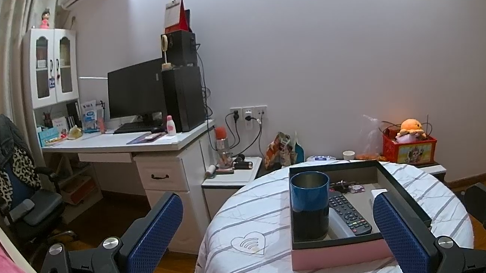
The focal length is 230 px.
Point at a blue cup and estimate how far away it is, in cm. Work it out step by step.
Location: (313, 226)
Opposite edges: (291, 205), (328, 205)
Apparent size = 328 - 291 = 37 px
Physical size: about 6.1 cm
Depth = focal length * physical size / apparent size = 230 * 6.1 / 37 = 37.9 cm
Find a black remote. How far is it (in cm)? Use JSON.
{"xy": [348, 214], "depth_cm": 41.3}
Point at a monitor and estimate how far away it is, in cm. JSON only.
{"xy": [135, 87], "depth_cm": 135.9}
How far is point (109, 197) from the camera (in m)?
1.834
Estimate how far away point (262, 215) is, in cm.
46.6
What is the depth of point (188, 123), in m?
1.220
